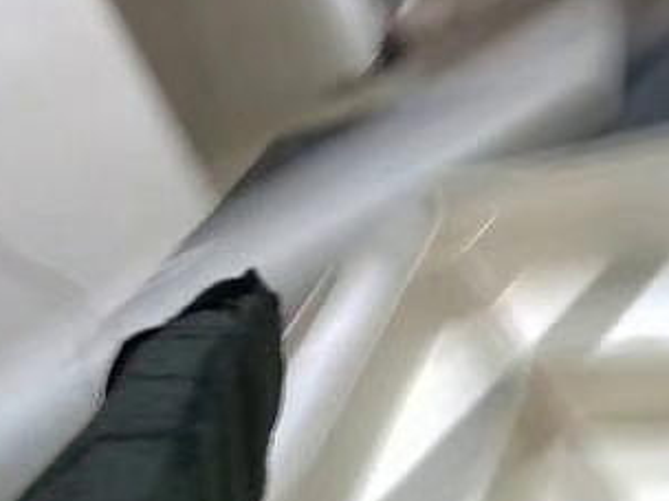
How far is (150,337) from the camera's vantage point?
0.322ft

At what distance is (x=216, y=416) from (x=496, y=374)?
26.1cm

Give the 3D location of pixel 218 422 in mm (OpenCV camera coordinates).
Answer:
(-10, 15, 78)

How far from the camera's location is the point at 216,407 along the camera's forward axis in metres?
0.08

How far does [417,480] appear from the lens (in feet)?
0.96

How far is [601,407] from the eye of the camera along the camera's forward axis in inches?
10.27

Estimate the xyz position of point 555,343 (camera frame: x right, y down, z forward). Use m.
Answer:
(0.084, 0.036, 0.335)

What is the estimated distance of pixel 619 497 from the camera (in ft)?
0.81

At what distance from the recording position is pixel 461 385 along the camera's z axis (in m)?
0.33

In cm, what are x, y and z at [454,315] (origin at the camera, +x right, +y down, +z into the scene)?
(5.1, 2.7, 37.0)

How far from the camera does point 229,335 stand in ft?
0.29

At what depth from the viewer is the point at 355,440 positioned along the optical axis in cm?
31.3

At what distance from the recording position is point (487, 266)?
0.38 meters
